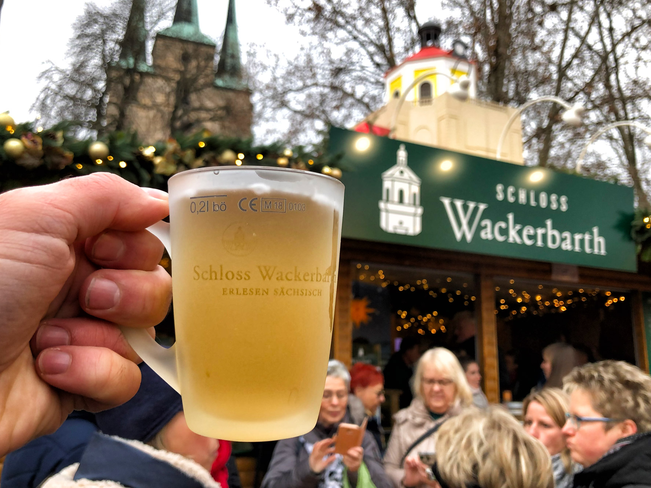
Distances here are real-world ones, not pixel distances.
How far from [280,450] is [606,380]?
1665 mm

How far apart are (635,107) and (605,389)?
13.8 metres

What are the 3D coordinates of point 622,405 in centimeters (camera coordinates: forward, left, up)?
(232, -136, -74)

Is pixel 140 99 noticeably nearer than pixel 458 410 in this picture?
No

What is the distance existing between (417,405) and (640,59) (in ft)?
43.6

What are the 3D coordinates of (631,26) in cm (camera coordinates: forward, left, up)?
(1271, -767, 547)

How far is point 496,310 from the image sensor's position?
609cm

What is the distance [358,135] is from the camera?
4.47 metres

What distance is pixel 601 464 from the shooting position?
6.21 feet

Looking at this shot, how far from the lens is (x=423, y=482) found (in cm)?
263

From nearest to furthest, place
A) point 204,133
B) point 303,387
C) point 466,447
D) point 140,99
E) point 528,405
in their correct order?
point 303,387, point 466,447, point 528,405, point 204,133, point 140,99

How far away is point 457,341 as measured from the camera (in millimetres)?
5907

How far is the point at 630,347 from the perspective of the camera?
721 centimetres

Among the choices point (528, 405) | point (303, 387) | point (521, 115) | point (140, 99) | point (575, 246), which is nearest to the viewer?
point (303, 387)

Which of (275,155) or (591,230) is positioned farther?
(591,230)

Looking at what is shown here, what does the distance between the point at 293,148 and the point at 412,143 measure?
5.13ft

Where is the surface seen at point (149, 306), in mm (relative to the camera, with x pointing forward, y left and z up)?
(786, 278, -99)

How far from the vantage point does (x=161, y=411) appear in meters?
1.71

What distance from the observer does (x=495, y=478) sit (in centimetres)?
182

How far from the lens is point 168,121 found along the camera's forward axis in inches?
561

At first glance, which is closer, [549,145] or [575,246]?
[575,246]

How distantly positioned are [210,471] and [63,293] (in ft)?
4.72

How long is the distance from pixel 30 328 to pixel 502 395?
19.6ft
